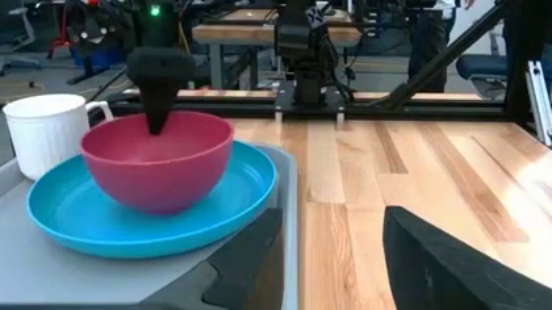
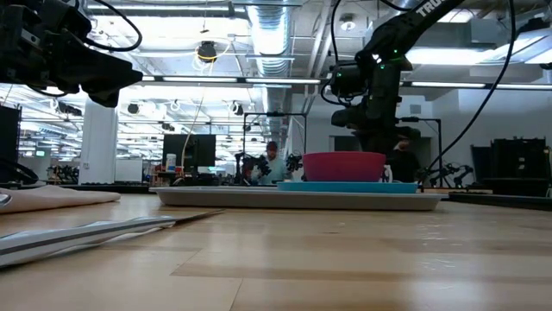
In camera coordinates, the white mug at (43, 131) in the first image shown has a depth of 21 inches.
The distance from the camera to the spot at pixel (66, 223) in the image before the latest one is 18 inches.
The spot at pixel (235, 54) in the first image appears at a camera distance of 98 inches.
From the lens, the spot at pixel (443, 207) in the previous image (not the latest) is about 20 inches away.
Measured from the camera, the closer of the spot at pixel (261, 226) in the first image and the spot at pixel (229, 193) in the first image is the spot at pixel (261, 226) in the first image.
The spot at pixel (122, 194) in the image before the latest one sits 17 inches from the camera.
